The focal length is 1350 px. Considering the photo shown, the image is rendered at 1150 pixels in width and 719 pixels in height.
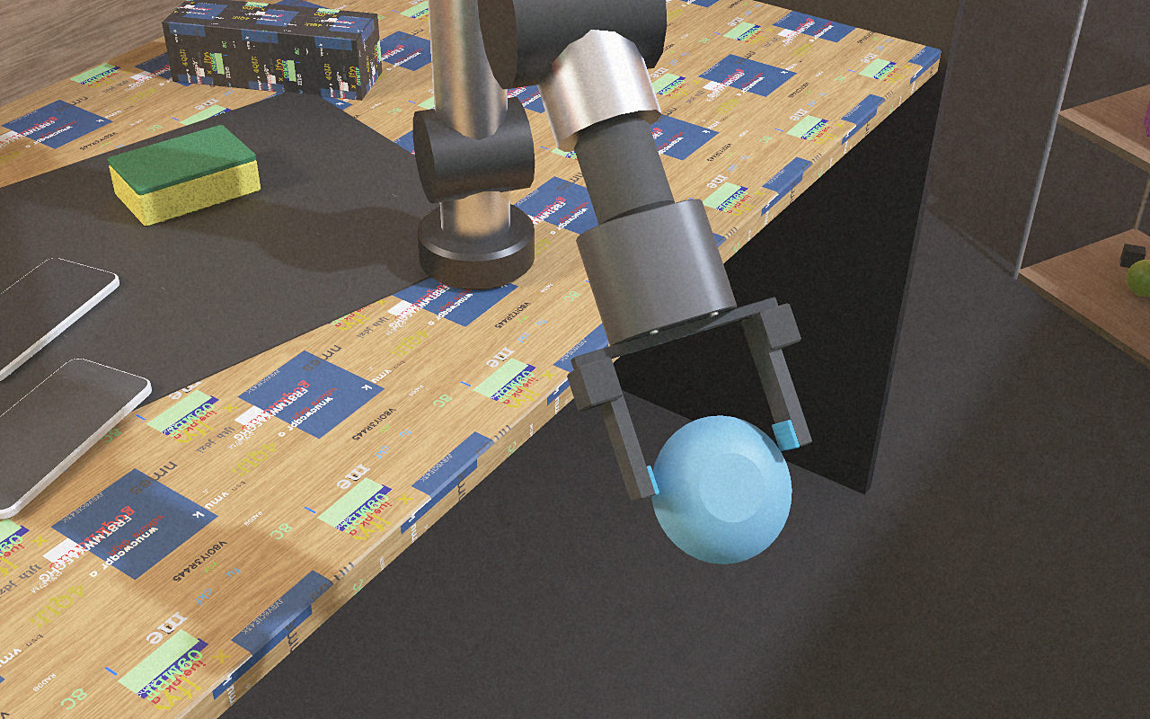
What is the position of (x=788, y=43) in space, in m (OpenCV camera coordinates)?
(0.242, -0.358, 1.528)

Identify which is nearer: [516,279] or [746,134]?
[516,279]

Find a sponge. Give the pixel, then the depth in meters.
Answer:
(184, 174), 1.195 meters

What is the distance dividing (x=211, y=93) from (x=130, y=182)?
26.1 cm

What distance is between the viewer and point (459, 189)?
3.516ft

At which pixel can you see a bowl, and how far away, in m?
(721, 490), 0.692 m

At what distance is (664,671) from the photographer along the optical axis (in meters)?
1.67

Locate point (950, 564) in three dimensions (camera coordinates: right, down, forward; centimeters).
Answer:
(50.7, 27.7, 181.6)

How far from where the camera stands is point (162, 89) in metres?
1.42

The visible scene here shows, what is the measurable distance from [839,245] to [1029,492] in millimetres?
499

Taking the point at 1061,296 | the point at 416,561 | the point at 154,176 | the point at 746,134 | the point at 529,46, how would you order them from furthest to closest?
the point at 1061,296
the point at 416,561
the point at 746,134
the point at 154,176
the point at 529,46

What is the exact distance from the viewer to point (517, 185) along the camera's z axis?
3.591ft

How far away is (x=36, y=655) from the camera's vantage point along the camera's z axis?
2.661 ft

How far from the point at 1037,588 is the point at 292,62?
1.16 meters

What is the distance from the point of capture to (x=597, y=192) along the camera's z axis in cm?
70.2

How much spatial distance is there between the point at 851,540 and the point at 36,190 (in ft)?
3.74

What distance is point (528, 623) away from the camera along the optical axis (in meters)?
1.73

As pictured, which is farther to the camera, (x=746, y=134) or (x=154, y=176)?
(x=746, y=134)

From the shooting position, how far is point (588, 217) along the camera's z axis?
1.22 meters
